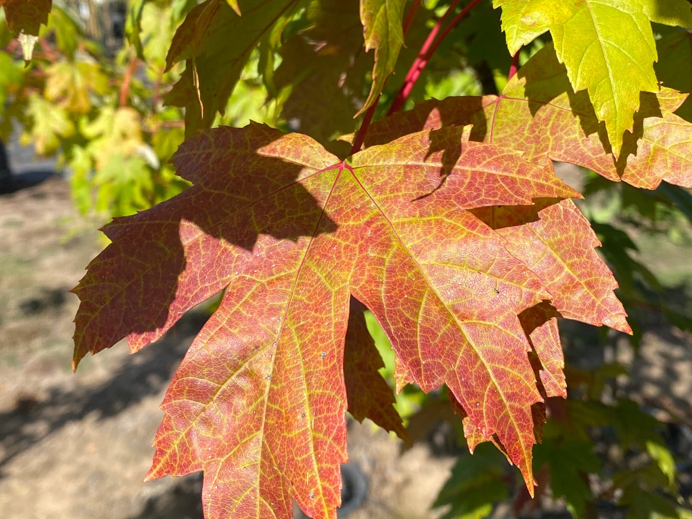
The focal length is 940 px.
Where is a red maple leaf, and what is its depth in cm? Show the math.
Position in the image: (298, 292)
Endpoints: (77, 352), (590, 227)
Size in the image = √((590 - 77)² + (352 - 227)²) = 528 px
Actual size ≈ 12.2 cm
Distance from the camera = focal length × actual size / size in the image = 940 × 12.2 / 528 = 21.7 cm
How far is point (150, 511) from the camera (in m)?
0.99
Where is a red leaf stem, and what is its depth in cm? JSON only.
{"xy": [436, 43], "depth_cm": 28.3}
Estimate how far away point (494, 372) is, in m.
0.20
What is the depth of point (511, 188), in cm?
21.8
